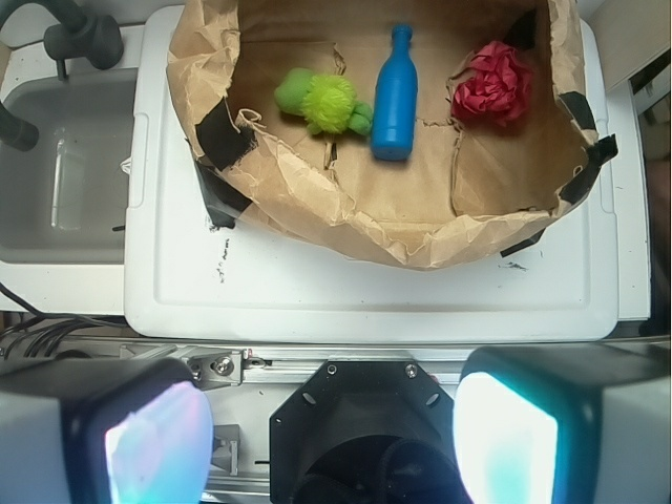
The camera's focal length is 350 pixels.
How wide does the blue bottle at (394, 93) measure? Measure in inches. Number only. 1.3
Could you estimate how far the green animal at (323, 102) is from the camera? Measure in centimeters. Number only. 24.5
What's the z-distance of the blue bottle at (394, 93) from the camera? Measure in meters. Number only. 0.261
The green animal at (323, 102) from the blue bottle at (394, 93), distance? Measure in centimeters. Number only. 5.8
